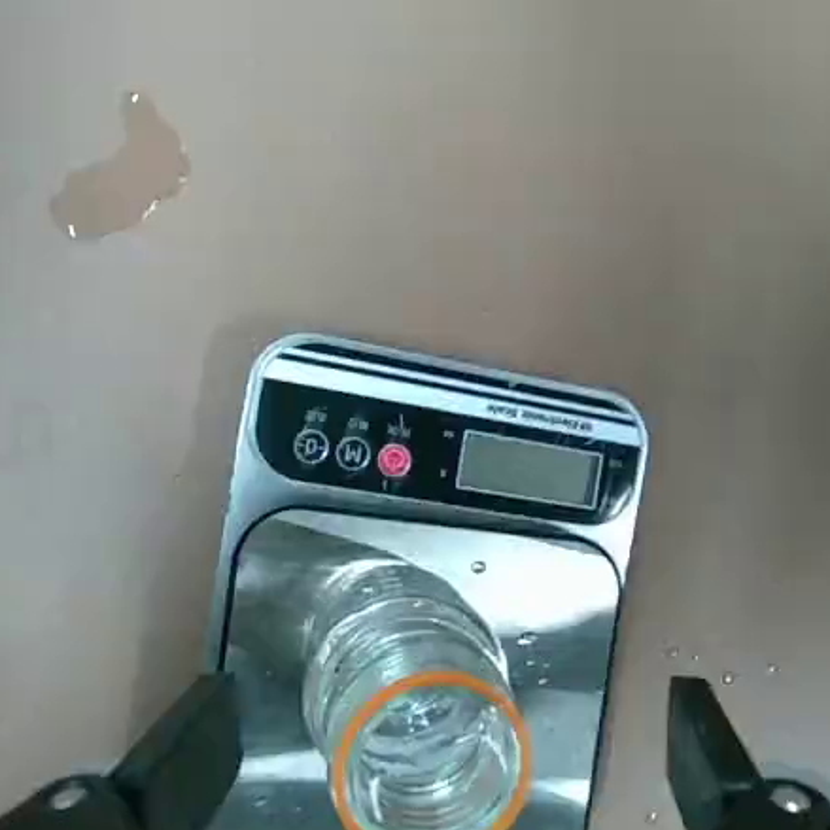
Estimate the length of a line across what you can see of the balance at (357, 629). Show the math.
True span ≈ 14.0 cm
Edge pixels: (215, 607), (609, 670)
Span in the image = √((609 − 215)² + (670 − 607)²) = 399 px
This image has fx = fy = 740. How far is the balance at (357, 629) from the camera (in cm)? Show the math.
Depth = focal length × true span / span in the image = 740 × 14.0 / 399 = 26.0 cm
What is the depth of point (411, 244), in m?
0.277
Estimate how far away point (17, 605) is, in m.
0.249
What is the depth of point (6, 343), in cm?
24.5
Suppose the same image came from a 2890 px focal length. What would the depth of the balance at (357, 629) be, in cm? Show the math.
Depth = focal length × true span / span in the image = 2890 × 14.0 / 399 = 101.4 cm
